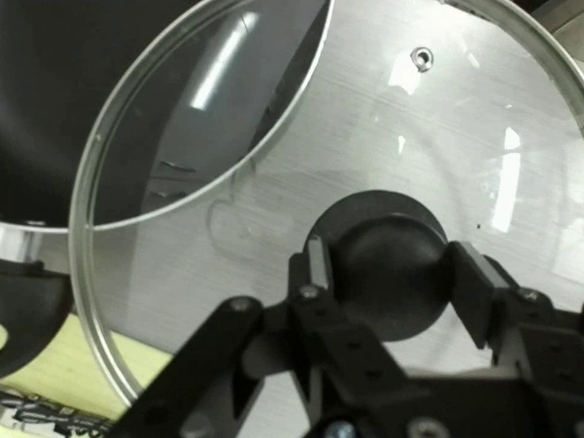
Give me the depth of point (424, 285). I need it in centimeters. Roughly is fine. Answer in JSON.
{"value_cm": 16}

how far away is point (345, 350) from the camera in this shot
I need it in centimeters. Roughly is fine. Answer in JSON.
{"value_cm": 10}

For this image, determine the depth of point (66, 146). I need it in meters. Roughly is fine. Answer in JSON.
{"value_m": 0.30}

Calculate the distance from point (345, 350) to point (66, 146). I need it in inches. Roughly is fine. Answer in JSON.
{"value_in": 11}

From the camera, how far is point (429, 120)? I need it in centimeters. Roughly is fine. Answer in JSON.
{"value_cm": 31}

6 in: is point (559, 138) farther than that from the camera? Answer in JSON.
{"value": true}

